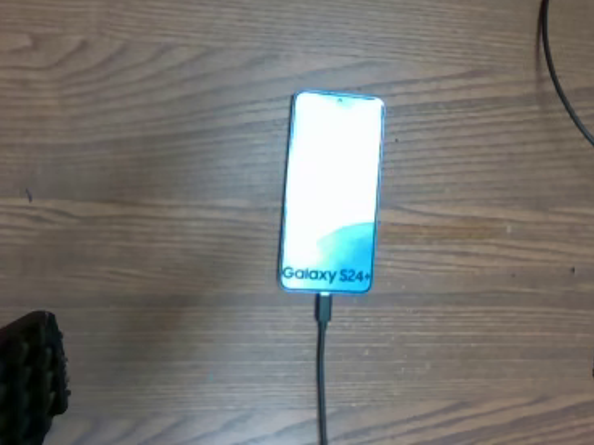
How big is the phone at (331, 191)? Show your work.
Real size ≈ 15.7 cm
Edges: (325, 291), (338, 93)
Apparent size = √((338 - 325)² + (291 - 93)²) = 198 px
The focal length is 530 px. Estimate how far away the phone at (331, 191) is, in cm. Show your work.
Depth = focal length · real size / apparent size = 530 · 15.7 / 198 = 42.0 cm
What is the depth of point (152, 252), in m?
0.396
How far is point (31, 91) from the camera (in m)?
0.386
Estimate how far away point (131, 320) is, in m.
0.391
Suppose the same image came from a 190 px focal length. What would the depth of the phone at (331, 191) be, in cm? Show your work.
Depth = focal length · real size / apparent size = 190 · 15.7 / 198 = 15.1 cm
